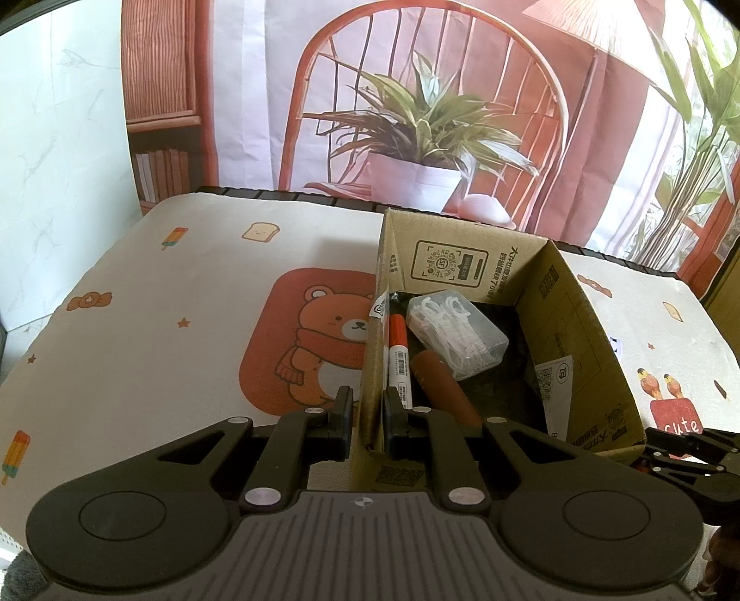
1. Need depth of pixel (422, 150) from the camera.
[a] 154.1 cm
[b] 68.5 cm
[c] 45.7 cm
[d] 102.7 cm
c
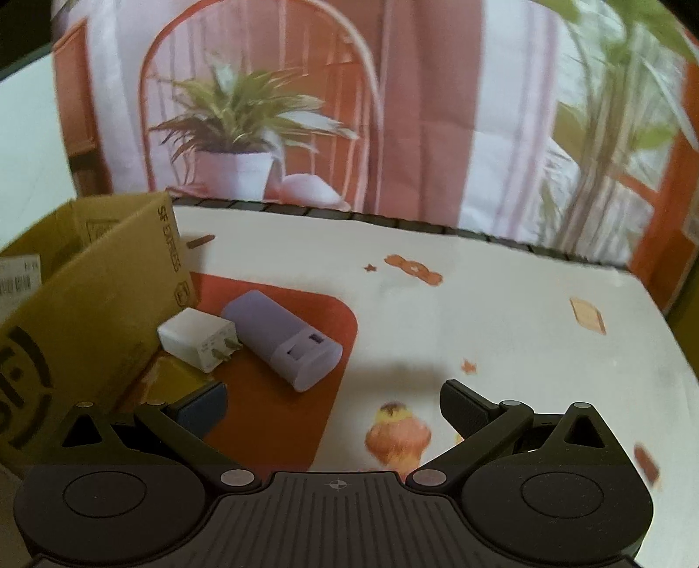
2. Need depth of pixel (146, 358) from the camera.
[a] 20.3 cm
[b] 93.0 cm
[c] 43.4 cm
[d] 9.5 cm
a
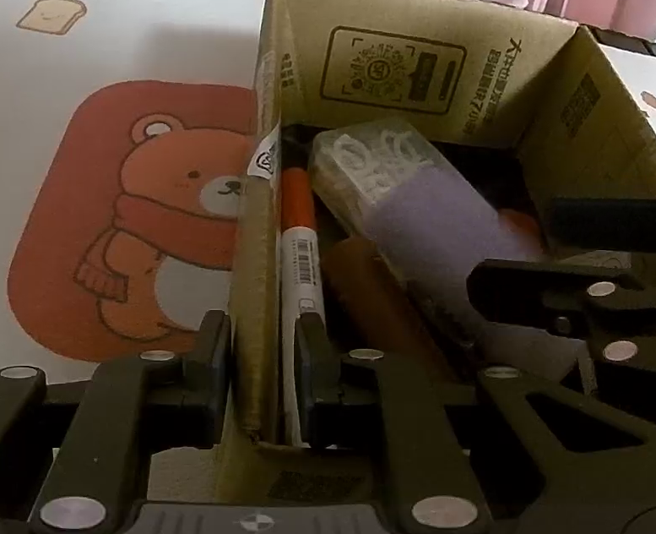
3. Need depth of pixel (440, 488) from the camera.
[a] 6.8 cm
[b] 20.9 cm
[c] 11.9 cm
a
